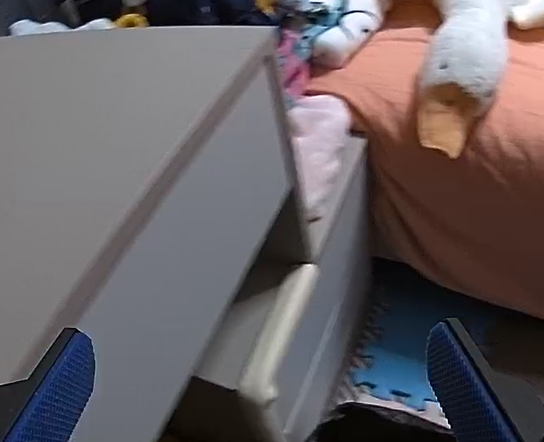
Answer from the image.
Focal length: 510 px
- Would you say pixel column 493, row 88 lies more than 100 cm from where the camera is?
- no
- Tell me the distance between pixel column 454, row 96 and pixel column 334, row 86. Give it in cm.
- 20.7 cm
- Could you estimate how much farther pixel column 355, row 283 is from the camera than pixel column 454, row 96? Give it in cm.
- 21.5 cm
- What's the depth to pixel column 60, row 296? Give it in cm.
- 24.8 cm
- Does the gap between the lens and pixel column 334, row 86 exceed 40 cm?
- yes
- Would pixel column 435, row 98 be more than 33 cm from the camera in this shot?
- yes
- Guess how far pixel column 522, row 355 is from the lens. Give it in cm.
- 90.9 cm
